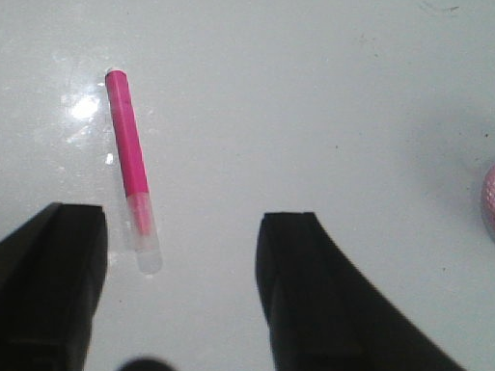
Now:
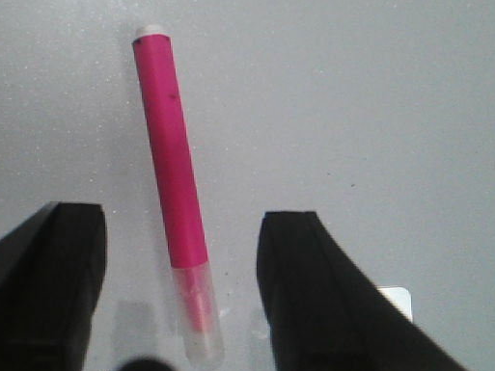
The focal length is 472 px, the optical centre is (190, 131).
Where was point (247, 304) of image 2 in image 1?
[175, 225]
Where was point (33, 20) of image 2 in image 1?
[47, 69]
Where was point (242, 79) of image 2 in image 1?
[169, 98]
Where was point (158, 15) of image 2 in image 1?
[120, 66]
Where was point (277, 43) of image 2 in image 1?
[189, 79]
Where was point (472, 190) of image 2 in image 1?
[312, 157]
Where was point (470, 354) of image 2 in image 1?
hidden
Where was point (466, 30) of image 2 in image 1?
[299, 71]
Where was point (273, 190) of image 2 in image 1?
[190, 158]
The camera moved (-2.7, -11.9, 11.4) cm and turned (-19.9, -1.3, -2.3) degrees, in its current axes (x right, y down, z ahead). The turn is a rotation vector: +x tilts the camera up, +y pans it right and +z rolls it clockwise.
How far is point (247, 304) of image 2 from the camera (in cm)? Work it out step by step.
Match in image 1: (175, 225)
Lens distortion: small
Without the rotation = (175, 225) rotated by (19.9, 1.3, 2.3) degrees = (185, 59)
Shift in y = 59 - 304 = -245 px
Pixels from centre = 59 - 131 = -72 px
Depth = (focal length × move down - pixels from centre × move ahead) / shift = (472 × (-11.9) - (-72) × 11.4) / (-245) = (-5616.8 - (-820.8)) / (-245) = -4796 / (-245) = 19.6 cm
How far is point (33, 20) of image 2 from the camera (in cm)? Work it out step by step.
Match in image 1: (47, 69)
Lens distortion: small
Without the rotation = (47, 69) rotated by (19.9, 1.3, 2.3) degrees = (49, -119)
Shift in y = -119 - 20 = -139 px
Pixels from centre = -119 - 131 = -250 px
Depth = (focal length × move down - pixels from centre × move ahead) / shift = (472 × (-11.9) - (-250) × 11.4) / (-139) = (-5616.8 - (-2850)) / (-139) = -2766.8 / (-139) = 19.9 cm
